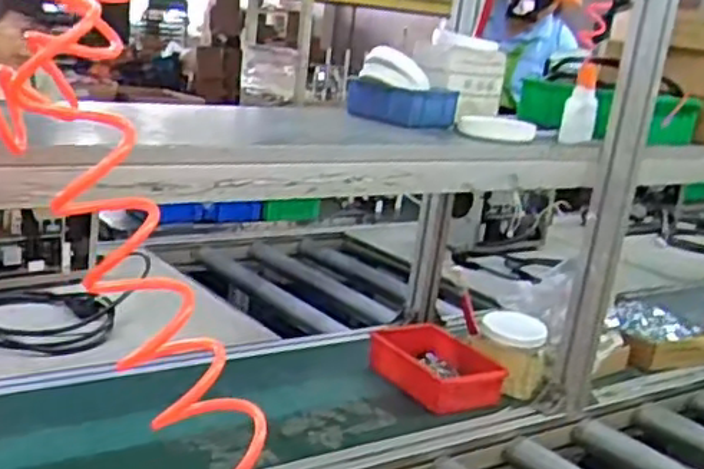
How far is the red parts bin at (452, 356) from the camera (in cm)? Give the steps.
Endpoints: (375, 330), (494, 405)
Physical span ≈ 22.3 cm
Apparent span = √((494 - 375)² + (405 - 330)²) = 141 px
Focal length ≈ 810 px
Depth = focal length · physical span / apparent span = 810 · 22.3 / 141 = 128.1 cm
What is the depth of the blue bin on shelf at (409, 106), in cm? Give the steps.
Endpoints: (346, 97), (455, 113)
Physical span ≈ 15.9 cm
Apparent span = √((455 - 346)² + (113 - 97)²) = 110 px
Depth = focal length · physical span / apparent span = 810 · 15.9 / 110 = 117.1 cm
